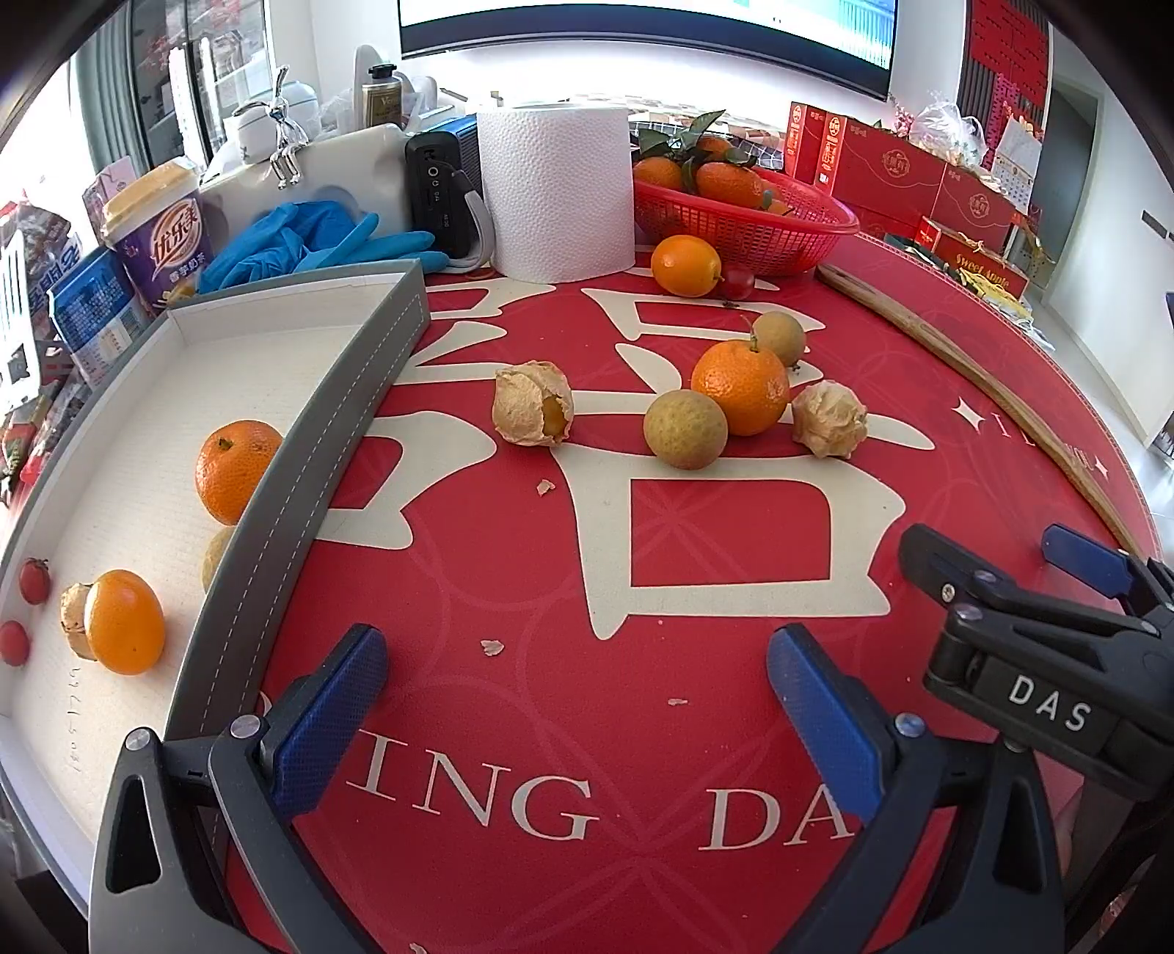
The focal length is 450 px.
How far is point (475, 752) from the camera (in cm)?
9.5
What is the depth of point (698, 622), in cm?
11.6
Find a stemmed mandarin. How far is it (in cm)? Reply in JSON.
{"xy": [742, 386], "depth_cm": 13.7}
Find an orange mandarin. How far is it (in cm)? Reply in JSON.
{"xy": [235, 470], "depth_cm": 11.1}
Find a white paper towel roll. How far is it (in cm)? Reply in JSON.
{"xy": [558, 191], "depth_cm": 18.1}
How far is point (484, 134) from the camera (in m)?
0.164
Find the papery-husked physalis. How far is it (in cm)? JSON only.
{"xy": [533, 404], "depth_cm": 13.3}
